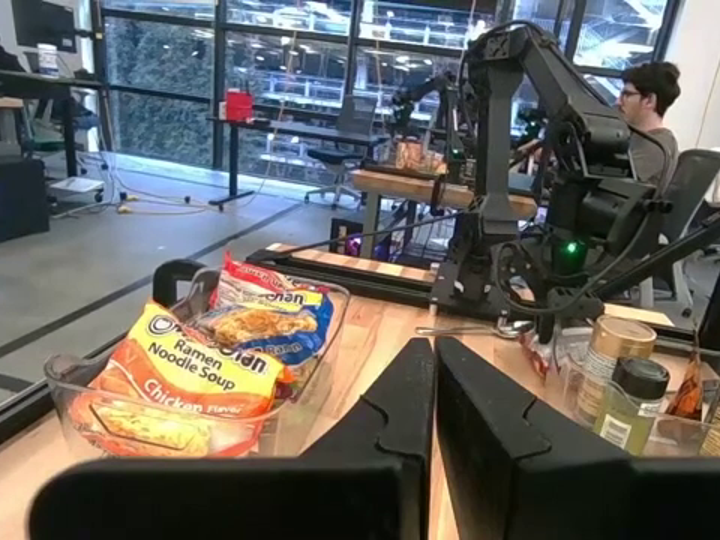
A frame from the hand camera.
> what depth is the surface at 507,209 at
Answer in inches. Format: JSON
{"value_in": 27.8}
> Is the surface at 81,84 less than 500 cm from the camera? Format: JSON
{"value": true}
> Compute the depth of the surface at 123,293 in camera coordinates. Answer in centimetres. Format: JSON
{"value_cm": 262.4}
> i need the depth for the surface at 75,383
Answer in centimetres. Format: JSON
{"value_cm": 36.4}
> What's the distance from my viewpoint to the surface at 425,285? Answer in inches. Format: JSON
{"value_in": 32.2}
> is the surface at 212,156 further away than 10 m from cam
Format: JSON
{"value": false}
